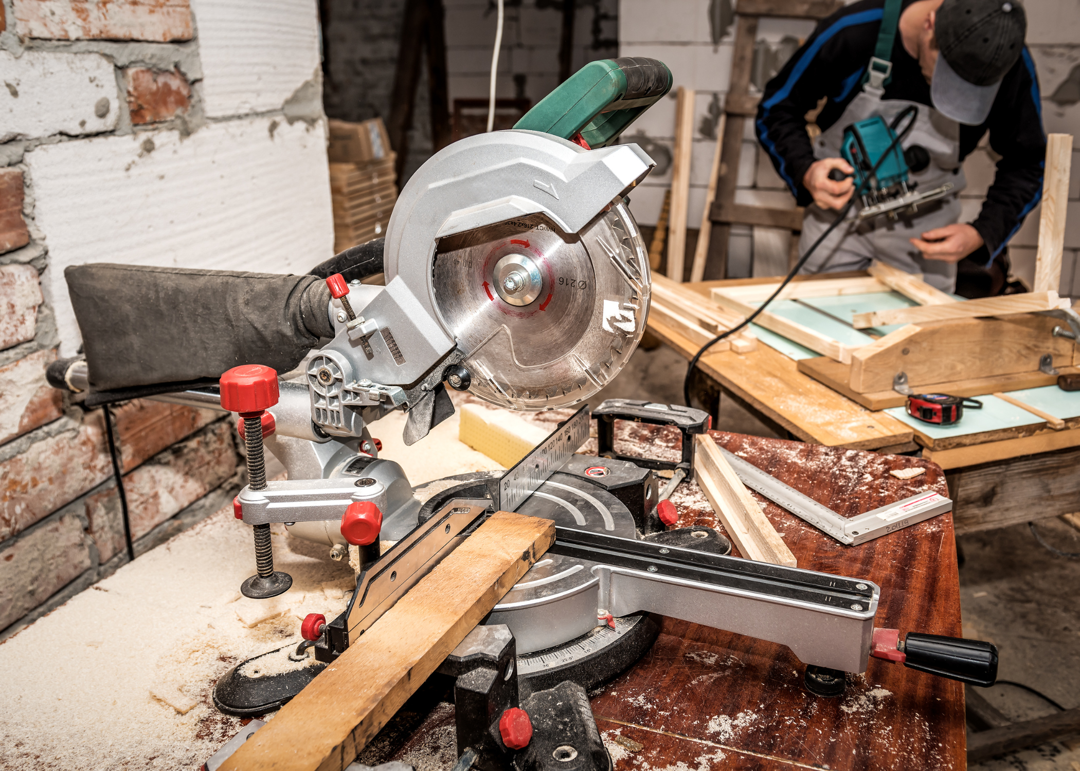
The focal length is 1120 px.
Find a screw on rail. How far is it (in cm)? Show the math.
Pixel: (251, 407)
Edges: (246, 364), (268, 597)
Span in the image = √((268 − 246)² + (597 − 364)²) = 234 px
Actual span ≈ 16.7 cm
Distance from the camera = focal length × actual span / span in the image = 1120 × 16.7 / 234 = 79.9 cm
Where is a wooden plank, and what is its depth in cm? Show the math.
Pixel: (961, 309)
Edges: (851, 322), (1067, 303)
Span in the image = √((1067 − 851)² + (322 − 303)²) = 217 px
Actual span ≈ 26.1 cm
Distance from the camera = focal length × actual span / span in the image = 1120 × 26.1 / 217 = 134.7 cm
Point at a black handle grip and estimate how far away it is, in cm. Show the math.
Pixel: (953, 658)
Edges: (904, 647), (997, 668)
Span in the image = √((997 − 904)² + (668 − 647)²) = 95 px
Actual span ≈ 6.7 cm
Distance from the camera = focal length × actual span / span in the image = 1120 × 6.7 / 95 = 79.0 cm
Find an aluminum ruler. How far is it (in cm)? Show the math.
Pixel: (832, 518)
Edges: (719, 449), (951, 510)
Span in the image = √((951 − 719)² + (510 − 449)²) = 240 px
Actual span ≈ 22.2 cm
Distance from the camera = focal length × actual span / span in the image = 1120 × 22.2 / 240 = 103.6 cm
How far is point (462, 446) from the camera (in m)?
1.204
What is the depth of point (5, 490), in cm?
104.1
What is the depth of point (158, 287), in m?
0.914
